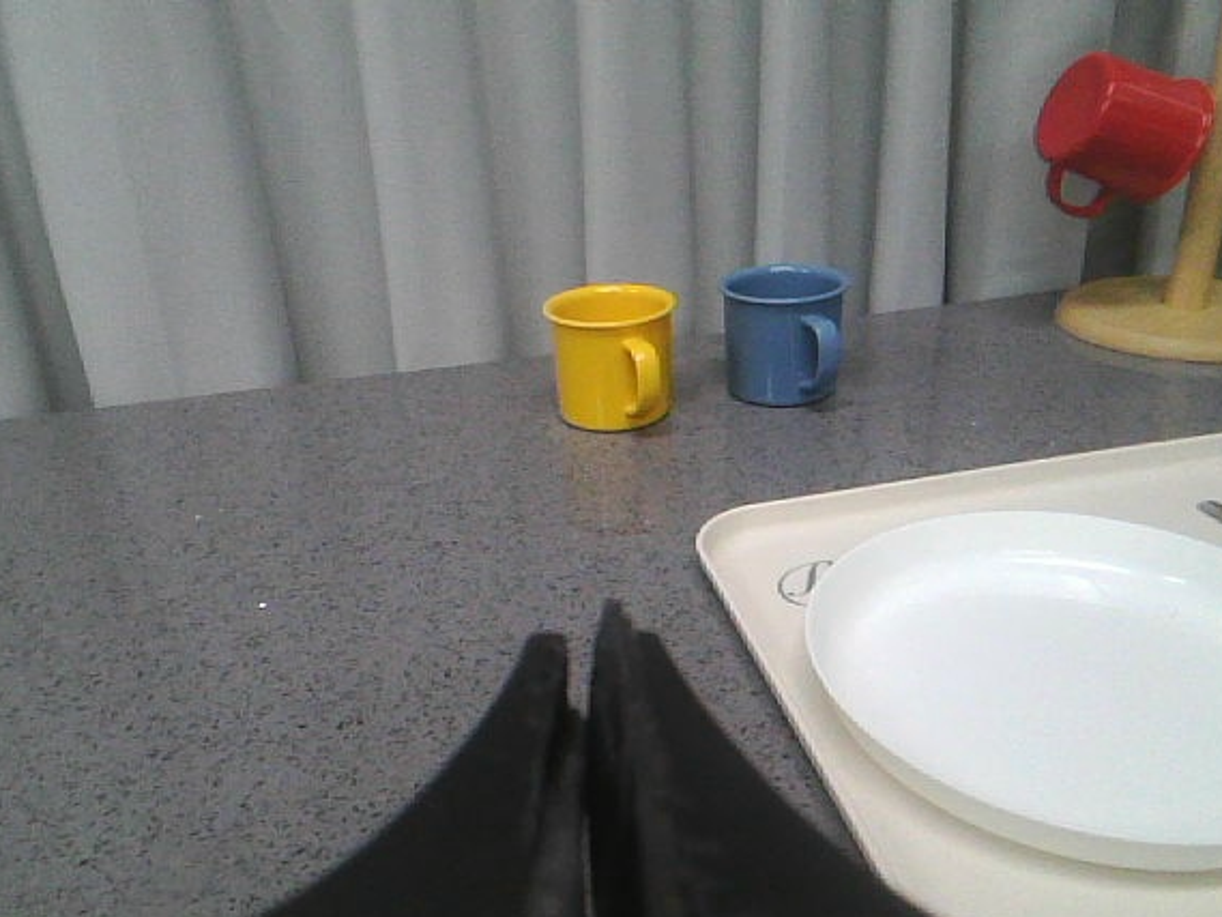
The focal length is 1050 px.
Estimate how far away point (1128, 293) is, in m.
0.752
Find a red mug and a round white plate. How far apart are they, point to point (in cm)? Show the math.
Red mug: pixel (1119, 123), depth ≈ 61.3 cm
Round white plate: pixel (1066, 677), depth ≈ 37.9 cm
Gap in the image plane ≈ 30.4 cm
Depth gap = 61.3 − 37.9 = 23.4 cm
Total distance = √(gap in the image plane² + depth gap²) = √(30.4² + 23.4²) = 38.4 cm
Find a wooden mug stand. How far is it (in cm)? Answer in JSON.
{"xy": [1190, 316], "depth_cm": 69.5}
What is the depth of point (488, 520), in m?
0.525
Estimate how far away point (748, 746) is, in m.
0.361
